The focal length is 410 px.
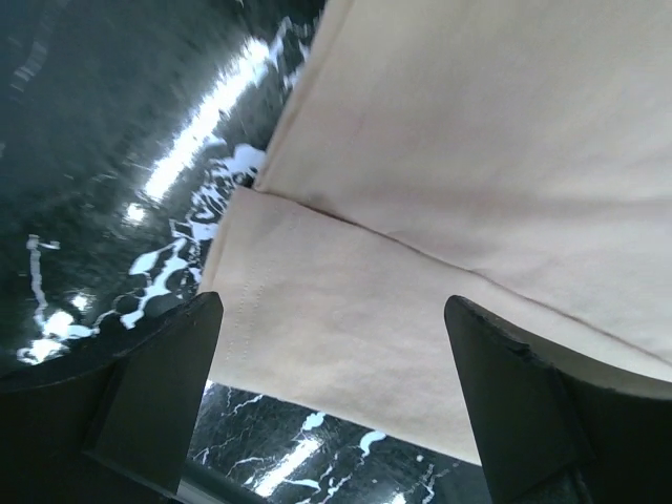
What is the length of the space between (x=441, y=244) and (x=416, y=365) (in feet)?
0.212

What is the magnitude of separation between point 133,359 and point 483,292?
150 mm

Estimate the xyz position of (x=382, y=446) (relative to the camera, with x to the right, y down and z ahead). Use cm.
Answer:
(2.5, 10.4, 22.3)

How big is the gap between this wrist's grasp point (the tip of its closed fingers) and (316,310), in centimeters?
4.2

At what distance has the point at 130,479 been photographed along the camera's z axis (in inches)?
3.49

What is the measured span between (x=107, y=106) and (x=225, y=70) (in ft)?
0.156

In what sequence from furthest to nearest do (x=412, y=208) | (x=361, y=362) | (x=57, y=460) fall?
(x=361, y=362)
(x=412, y=208)
(x=57, y=460)

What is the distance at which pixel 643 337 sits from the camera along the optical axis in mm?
200

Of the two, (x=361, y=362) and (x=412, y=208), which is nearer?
(x=412, y=208)

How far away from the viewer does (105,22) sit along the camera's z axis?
144 mm

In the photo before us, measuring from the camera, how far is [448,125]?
160 mm

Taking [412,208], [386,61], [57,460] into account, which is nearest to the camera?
[57,460]

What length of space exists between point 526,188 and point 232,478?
21.5 cm

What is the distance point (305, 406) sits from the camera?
0.211 meters

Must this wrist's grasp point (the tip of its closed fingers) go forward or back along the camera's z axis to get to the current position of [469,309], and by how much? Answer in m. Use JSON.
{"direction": "back", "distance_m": 0.020}

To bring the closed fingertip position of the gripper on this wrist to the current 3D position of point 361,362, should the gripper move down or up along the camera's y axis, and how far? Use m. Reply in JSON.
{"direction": "down", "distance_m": 0.033}

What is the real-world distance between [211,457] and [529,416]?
0.626ft

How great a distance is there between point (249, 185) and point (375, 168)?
0.052m

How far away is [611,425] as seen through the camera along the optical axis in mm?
61

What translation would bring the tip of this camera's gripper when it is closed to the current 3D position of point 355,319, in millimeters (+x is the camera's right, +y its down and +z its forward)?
(10, 11, 43)

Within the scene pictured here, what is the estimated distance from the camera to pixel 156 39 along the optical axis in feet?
0.481

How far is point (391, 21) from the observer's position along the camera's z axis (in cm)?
14.6

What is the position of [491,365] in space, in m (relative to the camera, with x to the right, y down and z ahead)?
(0.041, 0.029, 0.108)

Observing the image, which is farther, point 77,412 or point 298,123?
point 298,123

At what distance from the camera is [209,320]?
0.456ft

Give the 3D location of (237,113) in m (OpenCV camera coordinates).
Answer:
(-0.038, -0.055, 0.157)

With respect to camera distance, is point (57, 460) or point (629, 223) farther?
point (629, 223)
